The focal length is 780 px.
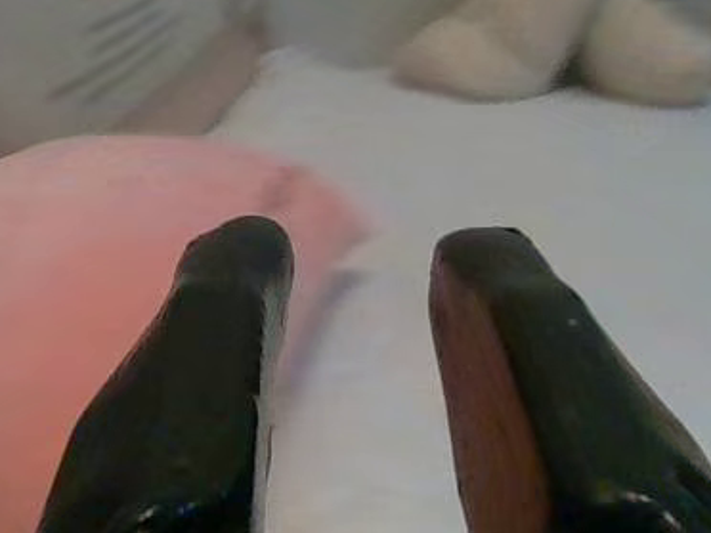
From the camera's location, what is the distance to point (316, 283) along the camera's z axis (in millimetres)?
477

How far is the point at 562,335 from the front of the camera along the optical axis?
0.241ft

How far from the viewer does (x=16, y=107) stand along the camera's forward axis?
1.839ft

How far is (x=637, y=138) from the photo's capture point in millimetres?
975

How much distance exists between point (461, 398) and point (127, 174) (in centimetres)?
37.5

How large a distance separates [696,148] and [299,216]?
26.12 inches

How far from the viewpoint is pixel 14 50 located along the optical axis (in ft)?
1.83

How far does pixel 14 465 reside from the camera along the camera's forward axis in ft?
0.89

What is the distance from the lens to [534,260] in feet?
0.29

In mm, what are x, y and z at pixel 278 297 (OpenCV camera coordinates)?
(-9, 3, 89)

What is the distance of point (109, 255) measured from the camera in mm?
359

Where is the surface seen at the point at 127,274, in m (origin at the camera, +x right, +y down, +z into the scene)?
(-0.105, 0.004, 0.351)

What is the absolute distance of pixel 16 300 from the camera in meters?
0.32

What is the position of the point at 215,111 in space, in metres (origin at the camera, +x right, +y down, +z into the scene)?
(-0.180, -0.198, 0.975)
